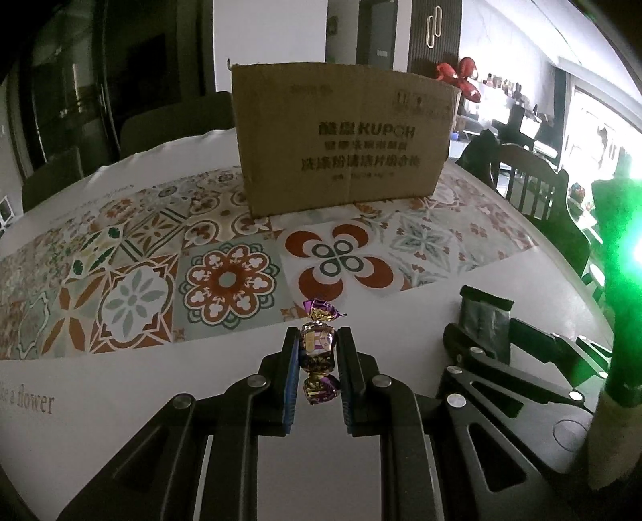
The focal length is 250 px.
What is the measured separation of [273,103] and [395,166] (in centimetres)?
14.0

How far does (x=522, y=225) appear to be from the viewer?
26.5 cm

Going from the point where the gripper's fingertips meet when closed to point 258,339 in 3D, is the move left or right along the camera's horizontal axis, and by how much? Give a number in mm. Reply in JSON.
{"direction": "left", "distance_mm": 38}

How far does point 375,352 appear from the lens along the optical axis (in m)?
0.146

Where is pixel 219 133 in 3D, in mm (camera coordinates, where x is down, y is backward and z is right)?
(-339, -497, -240)

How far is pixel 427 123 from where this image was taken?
201mm

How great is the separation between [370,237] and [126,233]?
277 mm

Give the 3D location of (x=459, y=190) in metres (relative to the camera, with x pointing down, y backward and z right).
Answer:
(-0.123, -0.312, 0.211)

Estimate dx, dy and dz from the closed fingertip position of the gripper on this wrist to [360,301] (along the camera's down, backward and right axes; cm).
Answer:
(-1.4, -4.2, 3.0)

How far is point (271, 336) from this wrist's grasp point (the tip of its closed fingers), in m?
0.037

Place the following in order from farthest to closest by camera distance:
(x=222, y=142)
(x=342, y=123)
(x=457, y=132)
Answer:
1. (x=457, y=132)
2. (x=222, y=142)
3. (x=342, y=123)

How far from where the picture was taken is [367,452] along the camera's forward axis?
0.103 meters

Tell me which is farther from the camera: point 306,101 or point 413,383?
point 306,101

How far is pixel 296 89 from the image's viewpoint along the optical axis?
0.499 feet

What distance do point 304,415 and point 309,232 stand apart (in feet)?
0.514

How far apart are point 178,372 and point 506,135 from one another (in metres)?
3.952

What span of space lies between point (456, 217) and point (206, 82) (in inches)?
51.92

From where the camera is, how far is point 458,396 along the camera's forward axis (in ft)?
0.213

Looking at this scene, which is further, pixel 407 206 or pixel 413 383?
pixel 407 206

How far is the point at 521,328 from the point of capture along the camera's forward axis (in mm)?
130

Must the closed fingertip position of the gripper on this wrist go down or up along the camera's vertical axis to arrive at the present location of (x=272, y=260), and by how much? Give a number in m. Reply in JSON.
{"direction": "up", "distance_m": 0.045}

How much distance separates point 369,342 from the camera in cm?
15.0

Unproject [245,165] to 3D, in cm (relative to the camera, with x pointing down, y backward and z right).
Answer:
(-9.2, -19.1, -6.3)

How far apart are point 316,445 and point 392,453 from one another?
7.8 cm

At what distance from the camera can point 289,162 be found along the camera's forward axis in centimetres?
20.1

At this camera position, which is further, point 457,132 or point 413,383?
point 457,132

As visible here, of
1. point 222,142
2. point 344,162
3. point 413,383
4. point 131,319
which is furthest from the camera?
point 222,142
